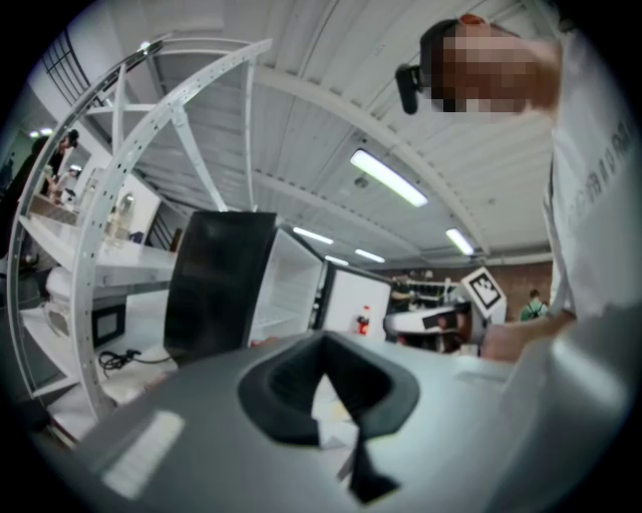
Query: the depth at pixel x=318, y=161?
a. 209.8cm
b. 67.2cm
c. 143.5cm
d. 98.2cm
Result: a. 209.8cm
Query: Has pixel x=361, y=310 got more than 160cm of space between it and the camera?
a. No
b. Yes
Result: a. No
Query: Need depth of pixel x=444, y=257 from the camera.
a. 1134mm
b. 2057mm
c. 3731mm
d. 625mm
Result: c. 3731mm
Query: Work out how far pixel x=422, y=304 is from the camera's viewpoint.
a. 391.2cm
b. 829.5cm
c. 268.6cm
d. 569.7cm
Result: a. 391.2cm
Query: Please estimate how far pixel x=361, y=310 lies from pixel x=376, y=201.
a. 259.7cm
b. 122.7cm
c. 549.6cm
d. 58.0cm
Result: a. 259.7cm
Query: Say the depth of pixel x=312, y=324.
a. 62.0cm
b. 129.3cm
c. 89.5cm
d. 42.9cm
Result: a. 62.0cm
